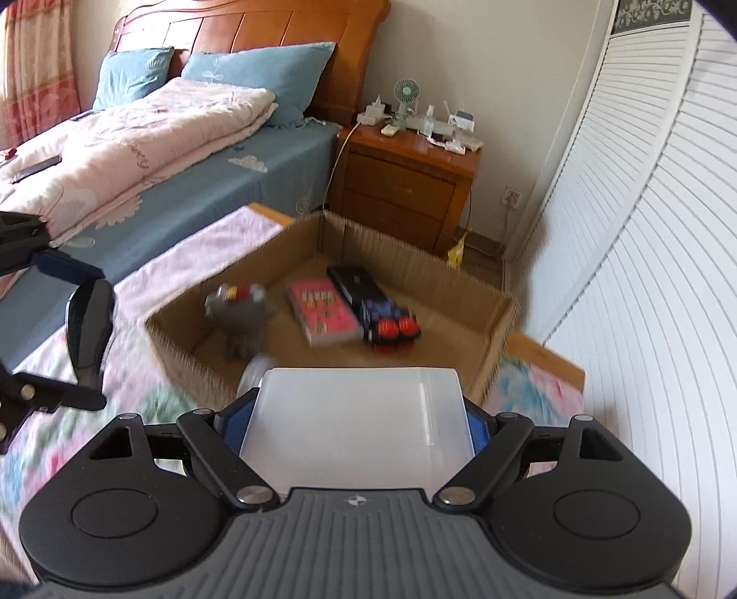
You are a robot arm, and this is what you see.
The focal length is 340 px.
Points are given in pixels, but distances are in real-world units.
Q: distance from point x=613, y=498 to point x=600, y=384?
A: About 21.7 in.
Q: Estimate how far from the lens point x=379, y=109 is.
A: Point x=379, y=109 sits about 44.5 in away.
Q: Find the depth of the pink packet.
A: Depth: 13.7 in.
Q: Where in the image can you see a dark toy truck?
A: x=373, y=304
